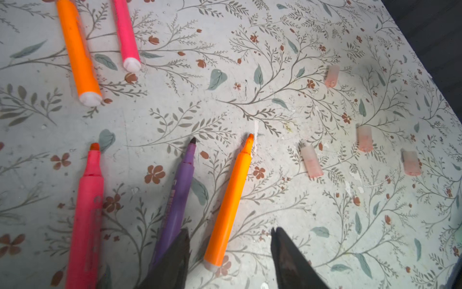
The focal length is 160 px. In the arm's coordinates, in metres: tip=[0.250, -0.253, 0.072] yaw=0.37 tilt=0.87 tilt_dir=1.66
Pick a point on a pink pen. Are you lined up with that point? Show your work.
Pink pen: pixel (86, 212)
Spot straight below the gripper: (210, 228)
Error right in the picture ≈ -0.090 m
Error up in the picture ≈ 0.014 m
Picture right, in the arm's axes = (cos(yaw), sin(yaw)) = (cos(0.37), sin(0.37)) = (0.932, 0.362)
Picture up, in the arm's axes = (-sin(yaw), cos(yaw)) = (-0.362, 0.932)
Move = error right * picture right + error up * picture up = -0.090 * (0.932, 0.362) + 0.014 * (-0.362, 0.932) = (-0.089, -0.020) m
Target = tip + move = (0.250, -0.253) + (-0.089, -0.020) = (0.161, -0.273) m
Length of the move = sqrt((-0.089)^2 + (-0.020)^2) = 0.091 m
Lined up (within 0.02 m)? 0.091 >= 0.02, so no
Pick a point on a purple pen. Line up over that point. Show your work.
Purple pen: pixel (176, 197)
Spot straight below the gripper: (210, 228)
Error right in the picture ≈ -0.031 m
Error up in the picture ≈ 0.024 m
Picture right, in the arm's axes = (cos(yaw), sin(yaw)) = (cos(0.37), sin(0.37)) = (0.932, 0.362)
Picture up, in the arm's axes = (-sin(yaw), cos(yaw)) = (-0.362, 0.932)
Move = error right * picture right + error up * picture up = -0.031 * (0.932, 0.362) + 0.024 * (-0.362, 0.932) = (-0.038, 0.011) m
Target = tip + move = (0.250, -0.253) + (-0.038, 0.011) = (0.212, -0.242) m
Length of the move = sqrt((-0.038)^2 + 0.011^2) = 0.040 m
Lined up before moving (within 0.02 m)? 0.040 >= 0.02, so no
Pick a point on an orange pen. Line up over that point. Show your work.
Orange pen: pixel (231, 197)
Spot straight below the gripper: (210, 228)
Error right in the picture ≈ 0.017 m
Error up in the picture ≈ 0.025 m
Picture right, in the arm's axes = (cos(yaw), sin(yaw)) = (cos(0.37), sin(0.37)) = (0.932, 0.362)
Picture up, in the arm's axes = (-sin(yaw), cos(yaw)) = (-0.362, 0.932)
Move = error right * picture right + error up * picture up = 0.017 * (0.932, 0.362) + 0.025 * (-0.362, 0.932) = (0.007, 0.029) m
Target = tip + move = (0.250, -0.253) + (0.007, 0.029) = (0.257, -0.224) m
Length of the move = sqrt(0.007^2 + 0.029^2) = 0.030 m
Lined up before moving (within 0.02 m)? 0.030 >= 0.02, so no
